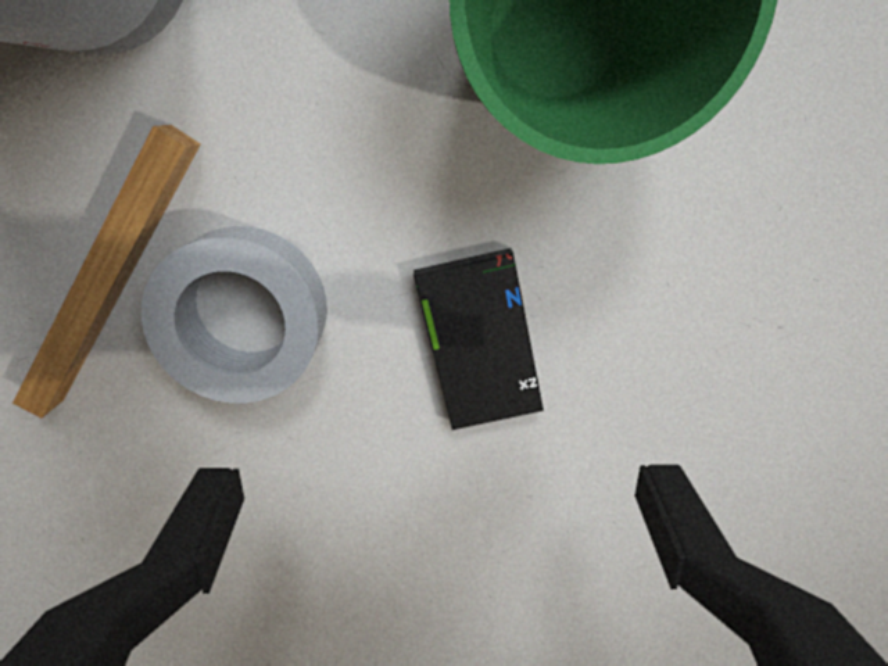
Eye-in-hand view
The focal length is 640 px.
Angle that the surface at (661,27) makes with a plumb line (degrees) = 14°
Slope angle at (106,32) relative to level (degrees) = 90°
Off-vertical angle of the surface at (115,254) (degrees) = 90°
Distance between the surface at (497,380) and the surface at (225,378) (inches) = 3.3 in
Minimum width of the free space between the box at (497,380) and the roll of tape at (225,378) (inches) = 1.1 in
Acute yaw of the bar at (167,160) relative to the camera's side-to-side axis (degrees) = 56°
